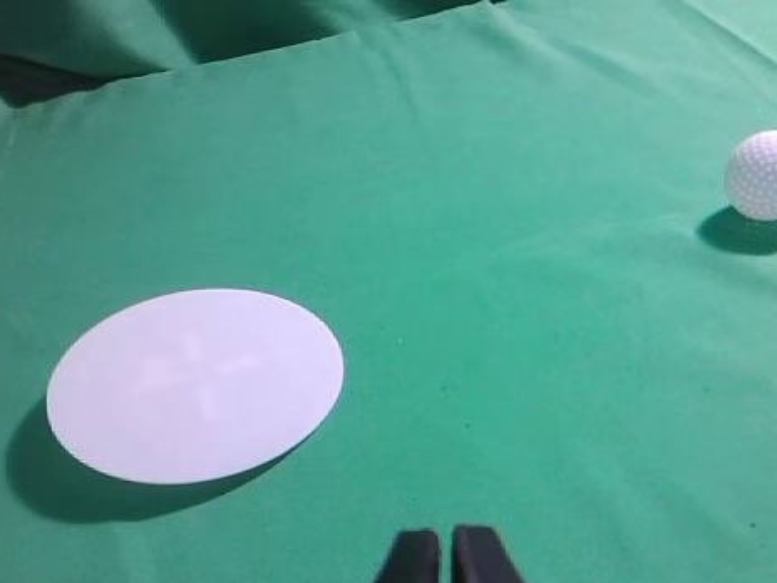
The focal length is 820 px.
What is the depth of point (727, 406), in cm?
30.4
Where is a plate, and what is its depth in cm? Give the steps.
Pixel: (198, 382)
Edge pixels: (47, 408), (344, 363)
Span in pixels = sqrt((344 - 47)^2 + (408 - 363)^2) = 300 px
Physical span ≈ 11.8 cm
Depth = focal length * physical span / span in pixels = 820 * 11.8 / 300 = 32.3 cm
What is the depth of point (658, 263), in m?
0.375
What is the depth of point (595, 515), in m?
0.274
